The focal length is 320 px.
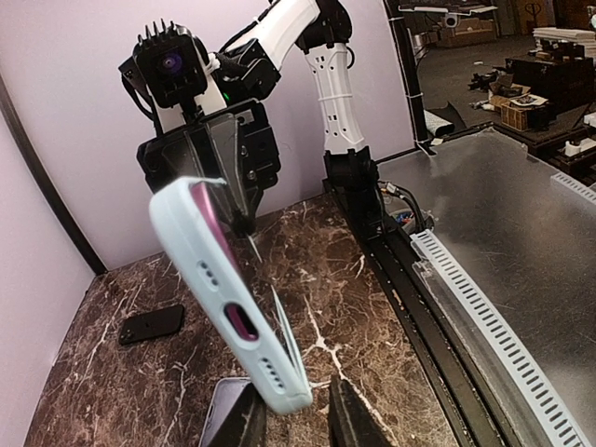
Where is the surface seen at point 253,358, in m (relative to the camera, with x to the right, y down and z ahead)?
(-0.009, 0.033, 0.074)

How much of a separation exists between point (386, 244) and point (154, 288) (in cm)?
50.1

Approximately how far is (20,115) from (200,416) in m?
0.876

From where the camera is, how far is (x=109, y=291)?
711mm

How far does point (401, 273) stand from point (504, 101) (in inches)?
125.89

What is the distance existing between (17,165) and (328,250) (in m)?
0.827

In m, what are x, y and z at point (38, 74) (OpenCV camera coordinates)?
(-0.655, -0.391, 0.586)

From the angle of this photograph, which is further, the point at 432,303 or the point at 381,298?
the point at 381,298

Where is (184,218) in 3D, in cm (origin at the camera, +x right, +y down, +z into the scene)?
(-2.3, -0.1, 6.8)

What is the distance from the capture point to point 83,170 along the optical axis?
737 millimetres

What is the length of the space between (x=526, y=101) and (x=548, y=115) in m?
0.266

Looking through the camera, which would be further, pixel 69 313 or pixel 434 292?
pixel 69 313

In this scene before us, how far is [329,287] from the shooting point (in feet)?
1.668

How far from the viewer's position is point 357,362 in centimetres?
37.4

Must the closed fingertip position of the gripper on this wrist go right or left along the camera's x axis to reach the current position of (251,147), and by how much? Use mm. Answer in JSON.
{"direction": "left", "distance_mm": 32}

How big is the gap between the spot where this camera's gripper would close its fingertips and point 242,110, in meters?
0.195

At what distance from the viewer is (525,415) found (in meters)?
0.231

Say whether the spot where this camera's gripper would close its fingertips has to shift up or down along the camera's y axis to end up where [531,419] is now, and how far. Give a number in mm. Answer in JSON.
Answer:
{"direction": "down", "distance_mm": 151}

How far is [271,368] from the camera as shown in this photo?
0.246 ft

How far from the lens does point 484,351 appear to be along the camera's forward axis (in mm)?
316

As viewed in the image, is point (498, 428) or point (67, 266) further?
point (67, 266)

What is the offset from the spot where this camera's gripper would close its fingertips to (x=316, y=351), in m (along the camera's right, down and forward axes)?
(0.033, 0.119, 0.318)

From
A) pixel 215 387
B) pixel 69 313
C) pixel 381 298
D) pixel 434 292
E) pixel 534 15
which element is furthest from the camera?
pixel 534 15

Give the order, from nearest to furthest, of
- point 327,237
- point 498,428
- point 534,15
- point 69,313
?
point 498,428 < point 327,237 < point 69,313 < point 534,15

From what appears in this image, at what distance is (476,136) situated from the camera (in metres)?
0.776

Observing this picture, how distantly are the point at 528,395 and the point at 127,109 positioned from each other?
3.015ft

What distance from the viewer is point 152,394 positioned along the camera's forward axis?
41.7 centimetres
